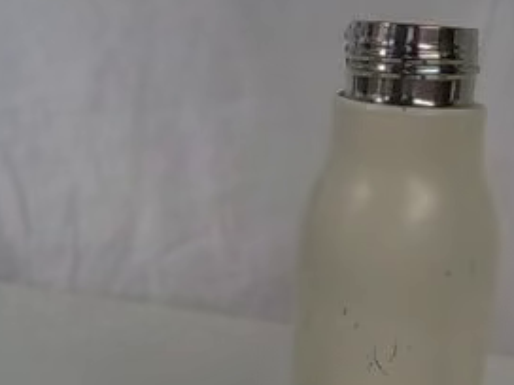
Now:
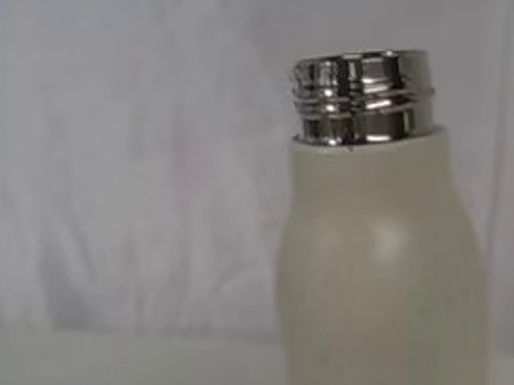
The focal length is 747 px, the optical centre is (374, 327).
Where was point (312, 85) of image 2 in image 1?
[369, 43]
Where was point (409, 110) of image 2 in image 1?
[456, 81]
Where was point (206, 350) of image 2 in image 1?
[148, 315]
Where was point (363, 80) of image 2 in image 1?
[419, 45]
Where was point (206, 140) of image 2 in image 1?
[170, 103]
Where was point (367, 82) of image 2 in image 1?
[422, 47]
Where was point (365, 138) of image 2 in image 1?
[412, 101]
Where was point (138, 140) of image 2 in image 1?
[97, 93]
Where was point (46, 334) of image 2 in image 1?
out of view
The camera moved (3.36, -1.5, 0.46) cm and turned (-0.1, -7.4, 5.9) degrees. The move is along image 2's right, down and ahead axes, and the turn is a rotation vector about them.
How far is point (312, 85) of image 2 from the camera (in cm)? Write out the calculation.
Match in image 1: (369, 43)
Lens distortion: small
With the camera's turn undone = (369, 43) rotated by (0.1, 7.4, -5.9) degrees = (436, 37)
Disparity in x = 436 - 312 = 124 px
Pixels from centre = 436 - 374 = 62 px
Depth = (focal length * move right - pixels from centre * move ahead) / disparity = (747 * 3.36 - 62 * 0.46) / 124 = (2509.92 - 28.52) / 124 = 2481.4 / 124 = 20.0 cm
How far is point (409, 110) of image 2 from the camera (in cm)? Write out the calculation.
Match in image 1: (456, 81)
Lens distortion: small
With the camera's turn undone = (456, 81) rotated by (0.1, 7.4, -5.9) degrees = (529, 62)
Disparity in x = 529 - 409 = 120 px
Pixels from centre = 529 - 374 = 155 px
Depth = (focal length * move right - pixels from centre * move ahead) / disparity = (747 * 3.36 - 155 * 0.46) / 120 = (2509.92 - 71.3) / 120 = 2438.62 / 120 = 20.3 cm
